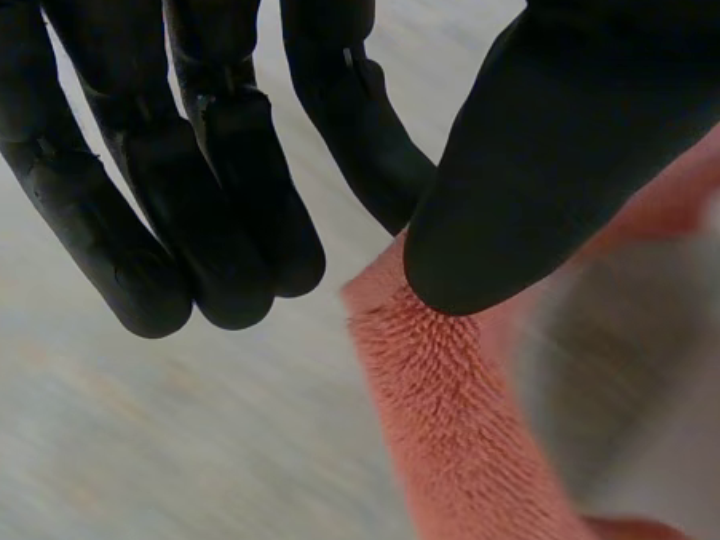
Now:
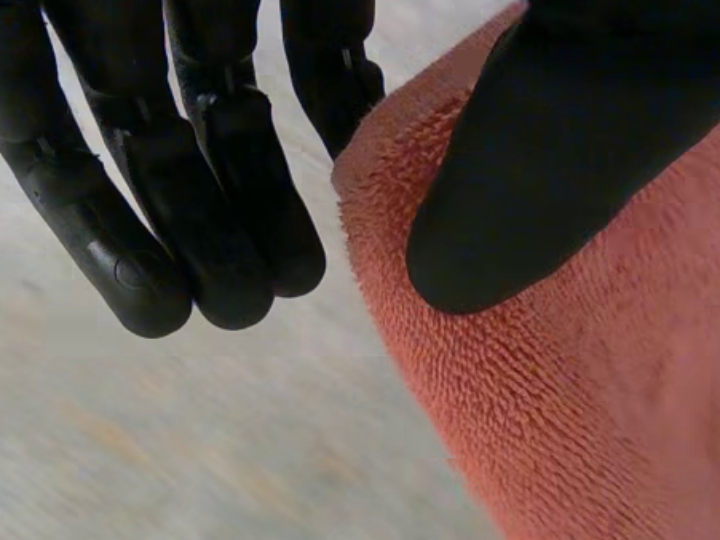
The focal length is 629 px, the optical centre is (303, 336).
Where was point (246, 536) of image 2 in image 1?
[90, 441]
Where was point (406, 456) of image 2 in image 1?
[250, 376]
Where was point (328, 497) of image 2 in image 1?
[172, 410]
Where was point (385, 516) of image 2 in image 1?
[225, 431]
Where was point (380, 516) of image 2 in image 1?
[221, 430]
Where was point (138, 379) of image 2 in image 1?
out of view
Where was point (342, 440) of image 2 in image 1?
[191, 357]
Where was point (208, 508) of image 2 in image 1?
[54, 414]
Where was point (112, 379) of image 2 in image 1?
out of view
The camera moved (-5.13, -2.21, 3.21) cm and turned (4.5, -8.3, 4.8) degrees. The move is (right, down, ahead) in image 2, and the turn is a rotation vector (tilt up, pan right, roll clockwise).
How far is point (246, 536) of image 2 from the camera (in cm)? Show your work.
Match in image 1: (90, 441)
Lens distortion: small
With the camera's turn undone = (90, 441) rotated by (-4.5, 8.3, -4.8) degrees = (196, 501)
Disparity in x = 196 - 246 = -50 px
Pixels from centre = 196 - 303 = -107 px
Depth = (focal length * move right - pixels from centre * move ahead) / disparity = (629 * (-5.13) - (-107) * 3.21) / (-50) = (-3226.77 - (-343.47)) / (-50) = -2883.3 / (-50) = 57.7 cm
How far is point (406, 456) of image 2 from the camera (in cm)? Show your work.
Match in image 1: (250, 376)
Lens distortion: small
With the camera's turn undone = (250, 376) rotated by (-4.5, 8.3, -4.8) degrees = (347, 426)
Disparity in x = 347 - 406 = -59 px
Pixels from centre = 347 - 303 = 44 px
Depth = (focal length * move right - pixels from centre * move ahead) / disparity = (629 * (-5.13) - 44 * 3.21) / (-59) = (-3226.77 - 141.24) / (-59) = -3368.01 / (-59) = 57.1 cm
